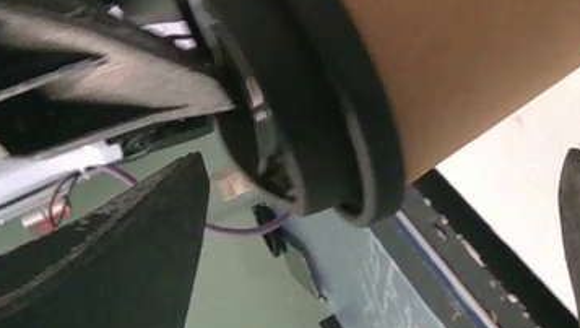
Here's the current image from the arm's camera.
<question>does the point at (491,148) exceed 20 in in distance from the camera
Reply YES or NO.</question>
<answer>NO</answer>
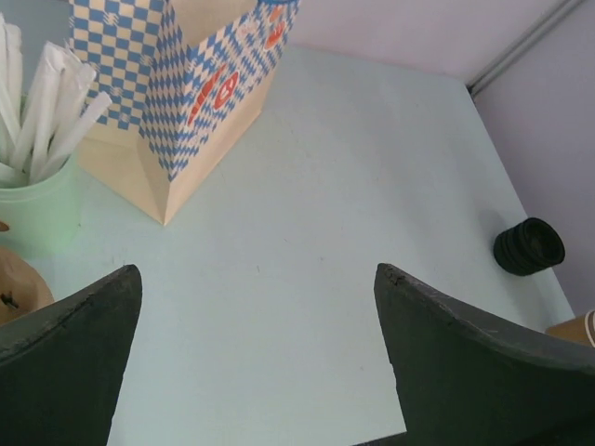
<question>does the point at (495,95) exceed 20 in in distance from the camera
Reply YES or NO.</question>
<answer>YES</answer>
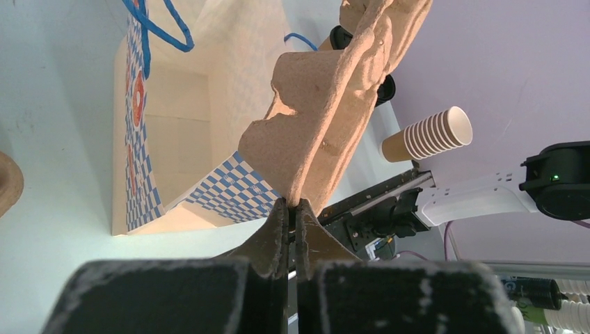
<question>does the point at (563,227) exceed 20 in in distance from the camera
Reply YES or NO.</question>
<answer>YES</answer>
